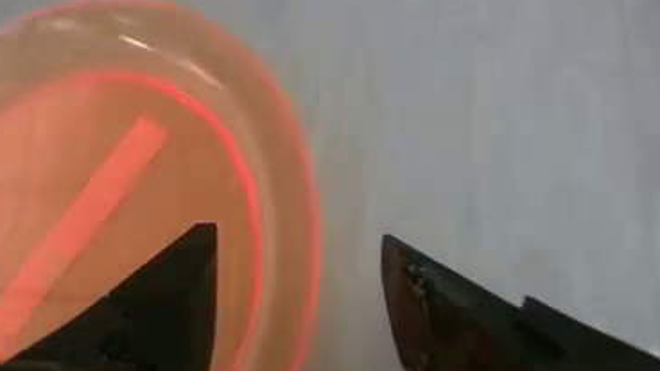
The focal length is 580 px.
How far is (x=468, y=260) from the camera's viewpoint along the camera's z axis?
0.428 ft

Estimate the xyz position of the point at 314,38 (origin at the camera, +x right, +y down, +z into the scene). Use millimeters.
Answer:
(-5, -40, 158)

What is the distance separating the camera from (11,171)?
167 mm

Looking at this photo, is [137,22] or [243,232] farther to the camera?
[137,22]

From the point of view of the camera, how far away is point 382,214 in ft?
0.45

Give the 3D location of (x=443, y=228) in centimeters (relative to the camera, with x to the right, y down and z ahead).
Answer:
(2.4, 0.9, 13.4)

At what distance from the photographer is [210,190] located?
0.490ft

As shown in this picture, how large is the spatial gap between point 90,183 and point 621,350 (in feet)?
0.44

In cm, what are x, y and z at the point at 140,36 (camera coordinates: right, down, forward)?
(-5.9, -4.7, 17.2)

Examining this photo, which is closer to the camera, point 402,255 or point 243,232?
point 402,255

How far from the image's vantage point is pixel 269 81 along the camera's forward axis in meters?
0.16

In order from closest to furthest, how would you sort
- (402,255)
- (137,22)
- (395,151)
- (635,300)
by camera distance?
(402,255) → (635,300) → (395,151) → (137,22)

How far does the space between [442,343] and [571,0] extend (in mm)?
98

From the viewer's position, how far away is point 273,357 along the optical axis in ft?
0.43

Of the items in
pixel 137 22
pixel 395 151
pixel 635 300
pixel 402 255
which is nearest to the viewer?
pixel 402 255

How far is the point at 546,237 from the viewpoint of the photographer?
129mm

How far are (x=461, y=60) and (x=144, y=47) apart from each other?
9.3 centimetres

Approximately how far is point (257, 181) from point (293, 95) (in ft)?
0.08

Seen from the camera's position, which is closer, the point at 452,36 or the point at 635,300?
the point at 635,300

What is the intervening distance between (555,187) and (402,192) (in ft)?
0.10

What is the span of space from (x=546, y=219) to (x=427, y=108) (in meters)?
0.04

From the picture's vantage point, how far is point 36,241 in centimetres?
15.6

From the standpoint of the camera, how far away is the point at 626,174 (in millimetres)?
129
